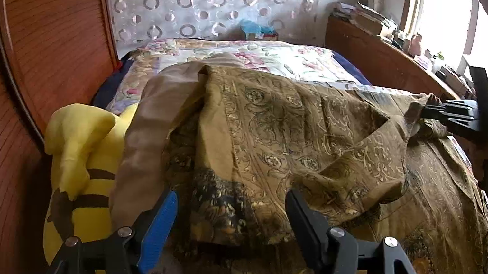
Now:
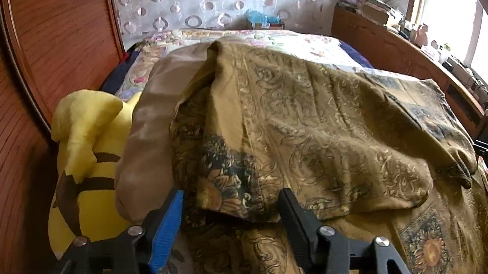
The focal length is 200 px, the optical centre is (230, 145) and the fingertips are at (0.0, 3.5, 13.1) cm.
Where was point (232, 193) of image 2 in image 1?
[224, 223]
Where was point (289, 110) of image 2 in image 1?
[276, 135]
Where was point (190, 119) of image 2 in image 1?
[181, 149]
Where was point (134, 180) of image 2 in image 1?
[127, 206]
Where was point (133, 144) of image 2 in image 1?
[126, 171]
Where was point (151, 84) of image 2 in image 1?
[143, 107]
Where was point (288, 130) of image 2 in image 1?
[274, 162]
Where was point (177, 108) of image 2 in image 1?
[169, 136]
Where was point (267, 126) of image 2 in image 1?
[255, 154]
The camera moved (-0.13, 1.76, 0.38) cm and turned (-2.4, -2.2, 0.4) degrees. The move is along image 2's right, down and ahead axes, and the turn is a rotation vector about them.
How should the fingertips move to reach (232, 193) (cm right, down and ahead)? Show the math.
Same point in image 1: (224, 223)
Lens distortion: too large to triangulate
Depth by eye: about 11.3 cm
Right of the camera = (x - centre x) * depth / focal length = (232 - 230) * 11.3 / 200 = 0.1 cm
Down from the camera = (y - centre y) * depth / focal length = (193 - 145) * 11.3 / 200 = 2.7 cm
From the fingertips = (right, down, depth) - fingertips = (0.1, 2.7, 11.3) - (0.0, 3.5, 13.1) = (0.1, -0.8, -1.8) cm
Between the fingers? maybe
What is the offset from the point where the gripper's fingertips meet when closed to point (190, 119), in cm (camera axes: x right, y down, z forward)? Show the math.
Same point in image 1: (181, 149)
Lens distortion: small
With the camera's turn undone = (181, 149) rotated by (2.4, 2.2, -0.4) degrees = (189, 141)
Parallax in y = 141 - 119 = 22 px
Pixels from centre = 141 - 145 = -4 px
Depth = (focal length * move down - pixels from centre * move ahead) / parallax = (200 * 1.76 - (-4) * 0.38) / 22 = (352 - (-1.52)) / 22 = 353.52 / 22 = 16.1 cm
Right of the camera = (x - centre x) * depth / focal length = (190 - 230) * 16.1 / 200 = -3.2 cm
Down from the camera = (y - centre y) * depth / focal length = (119 - 145) * 16.1 / 200 = -2.1 cm
From the fingertips = (right, down, depth) - fingertips = (-3.2, -2.1, 16.1) - (0.0, 3.5, 13.1) = (-3.2, -5.6, 3.0) cm
Between the fingers? no
